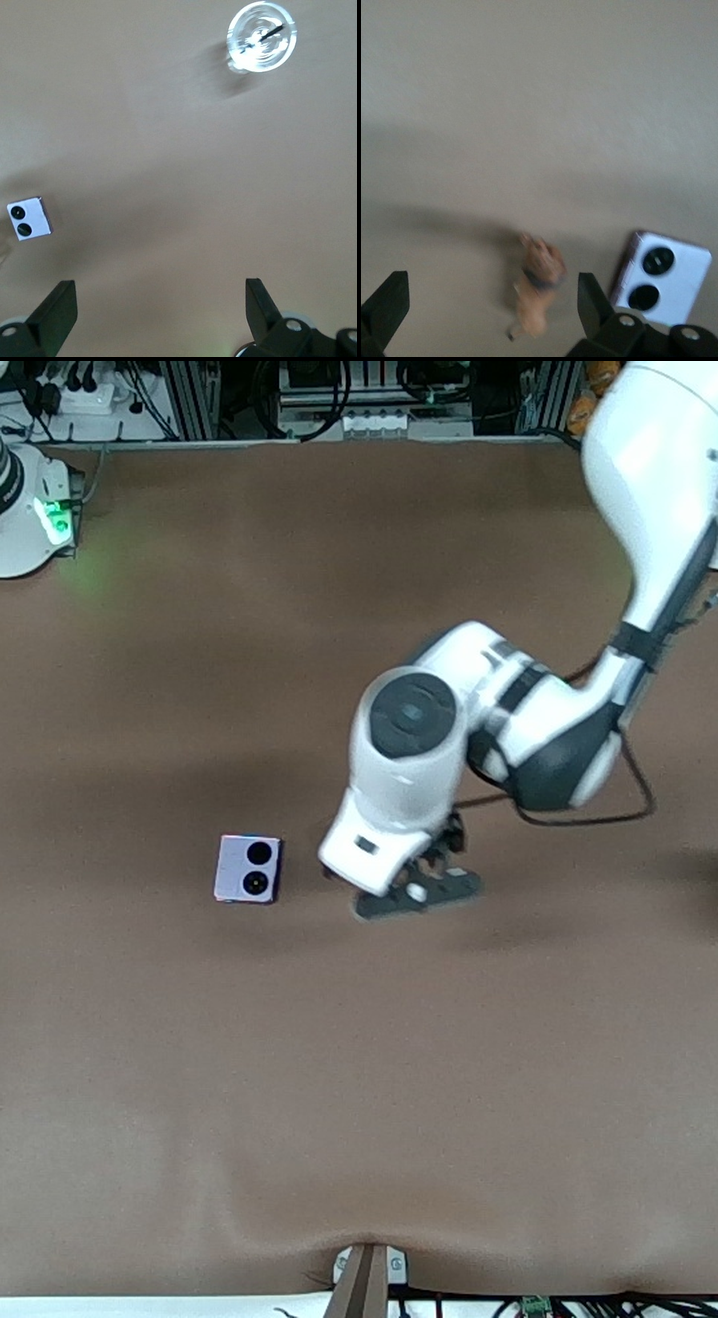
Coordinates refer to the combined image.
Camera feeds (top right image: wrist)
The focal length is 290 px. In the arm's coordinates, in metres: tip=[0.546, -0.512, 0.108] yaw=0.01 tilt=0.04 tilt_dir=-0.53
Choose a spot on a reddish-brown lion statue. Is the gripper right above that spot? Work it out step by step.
Reddish-brown lion statue: pixel (538, 287)
Going straight down, the gripper lands at: (497, 234)
Gap right in the image: about 0.033 m
Gap up in the image: about -0.032 m
Image right, in the arm's axes = (cos(yaw), sin(yaw)) = (cos(0.01), sin(0.01)) = (1.000, 0.010)
Image up, in the arm's axes = (-sin(yaw), cos(yaw)) = (-0.010, 1.000)
Move = gap right * image right + gap up * image up = 0.033 * (1.000, 0.010) + (-0.032) * (-0.010, 1.000) = (0.033, -0.032) m
New position = tip + move = (0.546, -0.512) + (0.033, -0.032) = (0.579, -0.544) m
Distance to move = sqrt(0.033^2 + (-0.032)^2) = 0.046 m
Lined up (within 0.02 m)? 0.046 >= 0.02, so no
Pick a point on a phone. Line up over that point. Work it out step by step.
Phone: pixel (662, 279)
Going straight down, the gripper lands at: (497, 234)
Gap right in the image: about 0.158 m
Gap up in the image: about -0.048 m
Image right, in the arm's axes = (cos(yaw), sin(yaw)) = (cos(0.01), sin(0.01)) = (1.000, 0.010)
Image up, in the arm's axes = (-sin(yaw), cos(yaw)) = (-0.010, 1.000)
Move = gap right * image right + gap up * image up = 0.158 * (1.000, 0.010) + (-0.048) * (-0.010, 1.000) = (0.158, -0.046) m
New position = tip + move = (0.546, -0.512) + (0.158, -0.046) = (0.704, -0.558) m
Distance to move = sqrt(0.158^2 + (-0.046)^2) = 0.165 m
Lined up to begin with (within 0.02 m)? 0.165 >= 0.02, so no
